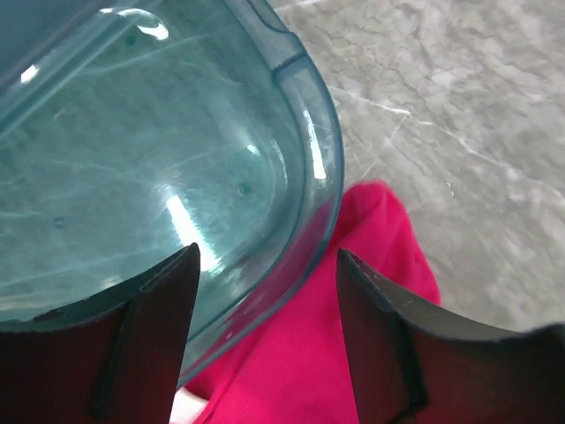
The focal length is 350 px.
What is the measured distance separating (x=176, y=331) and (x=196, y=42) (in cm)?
18.9

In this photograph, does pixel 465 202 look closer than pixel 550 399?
No

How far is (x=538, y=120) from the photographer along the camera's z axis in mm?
205

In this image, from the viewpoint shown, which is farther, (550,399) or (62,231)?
(62,231)

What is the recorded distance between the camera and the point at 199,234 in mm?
229

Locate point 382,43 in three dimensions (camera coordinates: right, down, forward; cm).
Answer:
(6.3, -10.6, 21.3)

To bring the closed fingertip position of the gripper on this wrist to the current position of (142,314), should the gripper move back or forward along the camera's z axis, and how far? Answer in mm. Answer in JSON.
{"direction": "back", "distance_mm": 60}

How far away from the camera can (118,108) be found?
23.3cm

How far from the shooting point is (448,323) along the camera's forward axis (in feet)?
0.238

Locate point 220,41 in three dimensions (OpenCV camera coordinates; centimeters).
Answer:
(-4.0, -11.2, 22.3)

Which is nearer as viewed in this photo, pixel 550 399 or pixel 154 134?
pixel 550 399

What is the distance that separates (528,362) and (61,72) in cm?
29.2

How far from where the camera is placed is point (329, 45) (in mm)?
217

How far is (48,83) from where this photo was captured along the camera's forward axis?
239 mm

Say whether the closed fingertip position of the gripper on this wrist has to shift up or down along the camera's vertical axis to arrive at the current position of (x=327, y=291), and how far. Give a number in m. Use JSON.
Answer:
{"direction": "down", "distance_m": 0.028}

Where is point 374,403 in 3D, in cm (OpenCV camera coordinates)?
(2.4, 4.9, 8.9)

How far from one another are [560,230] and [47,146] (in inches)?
13.32

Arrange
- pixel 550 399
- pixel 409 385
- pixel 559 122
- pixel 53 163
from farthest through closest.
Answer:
pixel 53 163, pixel 559 122, pixel 409 385, pixel 550 399

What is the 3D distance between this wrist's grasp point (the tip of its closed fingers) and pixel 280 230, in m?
0.074

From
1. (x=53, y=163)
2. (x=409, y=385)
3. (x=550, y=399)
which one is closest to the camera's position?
(x=550, y=399)

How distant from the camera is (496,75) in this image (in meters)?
0.206

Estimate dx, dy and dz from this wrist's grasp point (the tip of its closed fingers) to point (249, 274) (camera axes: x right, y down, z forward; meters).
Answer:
(-0.015, 0.021, 0.077)

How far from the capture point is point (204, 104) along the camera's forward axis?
22.6cm

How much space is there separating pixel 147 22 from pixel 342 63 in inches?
5.22

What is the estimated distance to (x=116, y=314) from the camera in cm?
7.7

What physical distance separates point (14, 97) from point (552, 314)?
1.249ft

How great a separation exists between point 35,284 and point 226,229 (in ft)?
0.479
